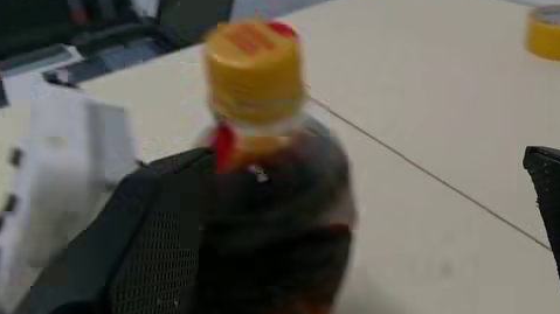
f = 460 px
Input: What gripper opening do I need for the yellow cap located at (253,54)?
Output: Approximately 2.5 centimetres.
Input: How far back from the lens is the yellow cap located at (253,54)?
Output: Approximately 12.0 centimetres.
